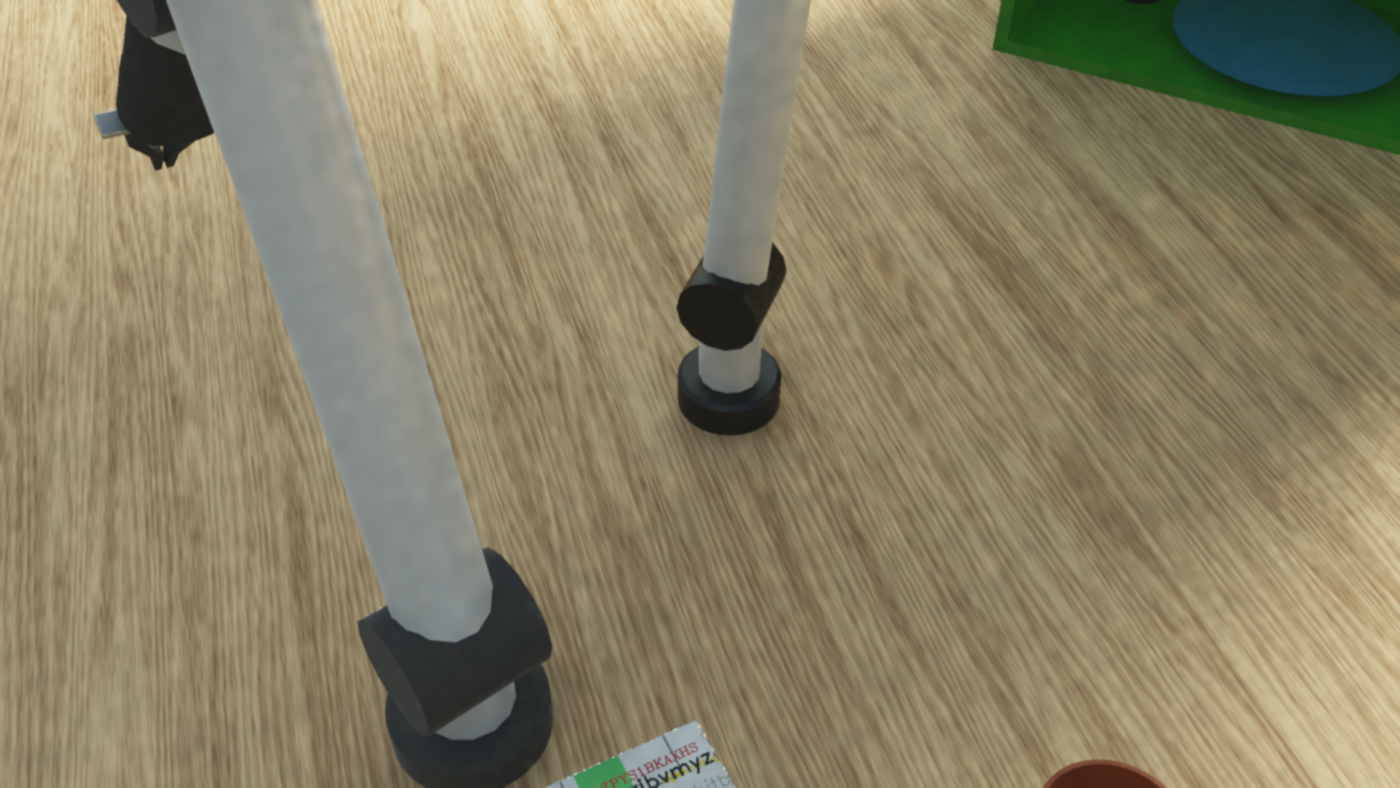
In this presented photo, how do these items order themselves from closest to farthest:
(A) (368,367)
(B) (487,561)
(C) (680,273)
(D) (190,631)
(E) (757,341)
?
(A) (368,367)
(B) (487,561)
(D) (190,631)
(E) (757,341)
(C) (680,273)

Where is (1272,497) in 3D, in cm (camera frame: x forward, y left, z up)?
(105.8, -44.8, -8.1)

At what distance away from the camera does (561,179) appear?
134.3cm

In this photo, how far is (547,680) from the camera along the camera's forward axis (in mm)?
898

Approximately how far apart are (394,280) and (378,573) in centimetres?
18.9

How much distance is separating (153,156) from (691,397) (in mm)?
436

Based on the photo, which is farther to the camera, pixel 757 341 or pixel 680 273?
pixel 680 273

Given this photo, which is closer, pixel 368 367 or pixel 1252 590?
pixel 368 367

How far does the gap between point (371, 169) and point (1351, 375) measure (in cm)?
93.0

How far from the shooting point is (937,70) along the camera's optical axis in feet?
4.889

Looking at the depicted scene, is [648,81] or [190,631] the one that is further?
[648,81]

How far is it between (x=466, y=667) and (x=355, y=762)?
0.150 m

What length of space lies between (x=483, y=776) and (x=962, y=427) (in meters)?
0.484

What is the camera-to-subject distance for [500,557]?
83.4 cm

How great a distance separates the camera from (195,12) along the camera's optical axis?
0.579 m

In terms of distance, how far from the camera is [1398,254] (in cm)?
127.1

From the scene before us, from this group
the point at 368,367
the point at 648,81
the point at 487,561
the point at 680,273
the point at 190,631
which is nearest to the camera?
the point at 368,367

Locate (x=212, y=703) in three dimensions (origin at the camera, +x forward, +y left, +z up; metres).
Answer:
(0.920, 0.332, -0.211)

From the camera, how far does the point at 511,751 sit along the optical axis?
0.858 meters

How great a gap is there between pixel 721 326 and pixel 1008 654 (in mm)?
316

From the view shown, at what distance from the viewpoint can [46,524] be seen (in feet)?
3.375

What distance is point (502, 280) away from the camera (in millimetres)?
1234

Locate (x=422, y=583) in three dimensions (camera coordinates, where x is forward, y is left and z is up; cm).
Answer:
(76.9, 15.8, -10.8)
